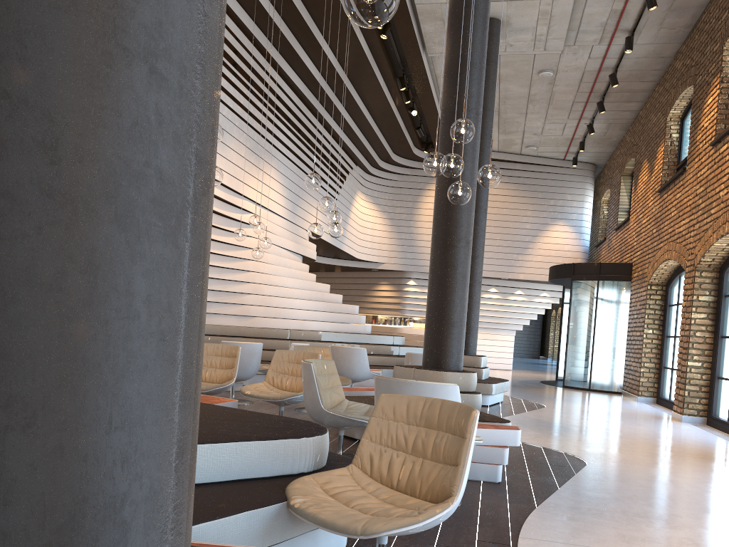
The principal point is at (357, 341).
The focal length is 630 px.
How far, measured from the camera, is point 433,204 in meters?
17.8

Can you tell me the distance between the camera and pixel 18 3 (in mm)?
416

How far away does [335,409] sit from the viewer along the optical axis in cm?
501

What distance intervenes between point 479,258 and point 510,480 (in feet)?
19.2

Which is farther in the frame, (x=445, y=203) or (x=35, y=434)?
(x=445, y=203)

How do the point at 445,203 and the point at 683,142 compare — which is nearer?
the point at 445,203

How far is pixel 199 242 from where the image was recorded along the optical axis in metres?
0.57

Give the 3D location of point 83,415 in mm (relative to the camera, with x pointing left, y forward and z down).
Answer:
(200, 459, 54)

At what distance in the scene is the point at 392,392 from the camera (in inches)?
145

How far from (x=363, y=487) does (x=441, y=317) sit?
125 inches

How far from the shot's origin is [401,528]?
6.96 feet

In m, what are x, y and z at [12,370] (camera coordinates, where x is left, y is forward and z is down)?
(0.23, 0.43, 0.02)

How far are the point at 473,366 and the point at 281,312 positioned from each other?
130 inches

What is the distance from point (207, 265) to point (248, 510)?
180 cm

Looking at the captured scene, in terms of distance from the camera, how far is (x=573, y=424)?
7.96 meters

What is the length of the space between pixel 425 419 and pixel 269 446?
0.68 meters

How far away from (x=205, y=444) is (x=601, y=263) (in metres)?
12.6

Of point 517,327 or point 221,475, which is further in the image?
point 517,327

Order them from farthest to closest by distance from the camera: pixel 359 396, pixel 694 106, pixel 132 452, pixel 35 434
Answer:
pixel 694 106 → pixel 359 396 → pixel 132 452 → pixel 35 434

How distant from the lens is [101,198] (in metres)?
0.46

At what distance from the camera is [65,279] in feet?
1.45

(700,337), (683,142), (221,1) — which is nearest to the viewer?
(221,1)

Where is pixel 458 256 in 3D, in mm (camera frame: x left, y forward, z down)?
(-903, 5616, -757)
